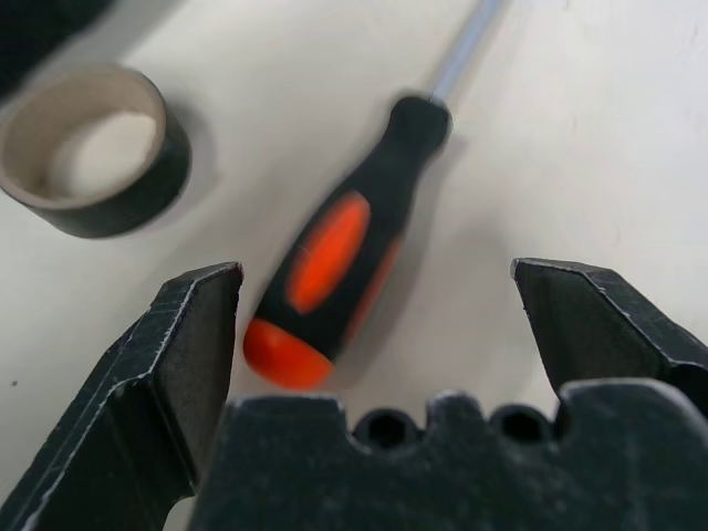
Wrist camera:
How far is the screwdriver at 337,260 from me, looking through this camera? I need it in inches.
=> 4.1 in
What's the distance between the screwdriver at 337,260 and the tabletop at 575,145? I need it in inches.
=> 3.5 in
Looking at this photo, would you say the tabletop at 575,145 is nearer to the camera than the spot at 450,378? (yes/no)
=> no
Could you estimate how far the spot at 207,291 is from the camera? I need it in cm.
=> 8.1 cm
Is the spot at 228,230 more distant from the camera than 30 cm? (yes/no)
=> no
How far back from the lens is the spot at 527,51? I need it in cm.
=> 15.2 cm
